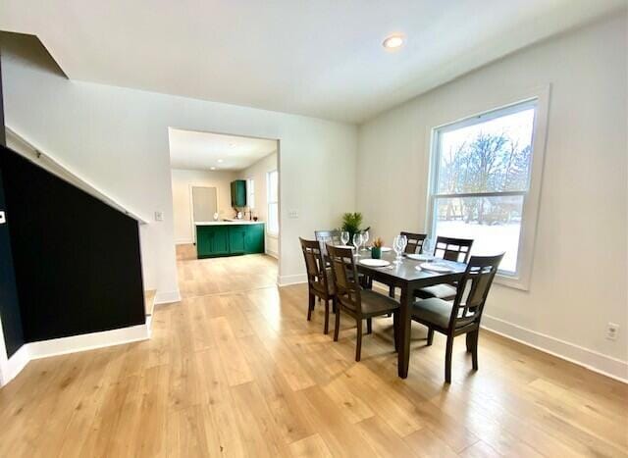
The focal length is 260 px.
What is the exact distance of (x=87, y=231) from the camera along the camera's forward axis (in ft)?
7.34

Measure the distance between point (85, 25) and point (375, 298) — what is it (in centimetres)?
319

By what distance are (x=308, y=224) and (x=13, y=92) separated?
3.69m

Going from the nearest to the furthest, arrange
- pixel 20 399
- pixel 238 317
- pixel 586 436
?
pixel 586 436 < pixel 20 399 < pixel 238 317

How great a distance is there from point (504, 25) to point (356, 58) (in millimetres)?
1177

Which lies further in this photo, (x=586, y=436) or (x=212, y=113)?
(x=212, y=113)

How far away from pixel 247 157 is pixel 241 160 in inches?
19.6

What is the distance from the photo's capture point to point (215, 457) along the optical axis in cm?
131

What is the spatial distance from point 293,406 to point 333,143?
12.6ft

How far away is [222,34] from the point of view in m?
2.13

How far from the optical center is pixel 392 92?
10.7 ft

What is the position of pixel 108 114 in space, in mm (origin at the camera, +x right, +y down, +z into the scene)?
(-2384, -1331, 3018)

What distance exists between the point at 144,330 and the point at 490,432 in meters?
2.80

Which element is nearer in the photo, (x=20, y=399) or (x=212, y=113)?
(x=20, y=399)

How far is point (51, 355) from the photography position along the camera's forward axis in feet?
7.16

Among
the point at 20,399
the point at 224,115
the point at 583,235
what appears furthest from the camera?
the point at 224,115

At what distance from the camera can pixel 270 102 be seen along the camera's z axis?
3.55 meters

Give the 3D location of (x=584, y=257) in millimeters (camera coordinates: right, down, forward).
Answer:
(2175, 229, 2094)

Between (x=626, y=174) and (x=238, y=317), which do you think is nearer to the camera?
(x=626, y=174)

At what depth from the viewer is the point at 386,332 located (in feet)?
8.72

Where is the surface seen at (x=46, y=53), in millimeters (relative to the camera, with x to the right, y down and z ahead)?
(-2778, -1825, 2703)

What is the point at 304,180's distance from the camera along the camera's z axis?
4.29 metres

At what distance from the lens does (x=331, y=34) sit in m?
2.13
